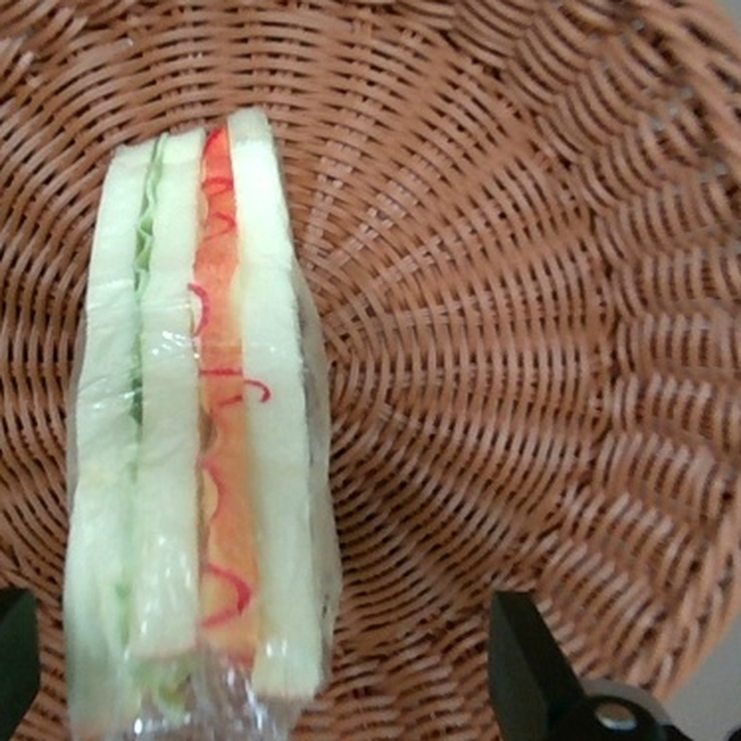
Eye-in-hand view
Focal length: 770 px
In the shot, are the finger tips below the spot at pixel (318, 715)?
no

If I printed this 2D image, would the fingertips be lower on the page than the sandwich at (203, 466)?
yes

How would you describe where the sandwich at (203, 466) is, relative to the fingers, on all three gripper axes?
1.2 cm to the left, 3.2 cm up, 0.5 cm back

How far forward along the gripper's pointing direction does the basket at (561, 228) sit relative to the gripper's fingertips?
8.6 cm

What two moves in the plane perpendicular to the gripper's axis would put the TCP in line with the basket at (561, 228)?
8.5 cm to the right, 7.9 cm up

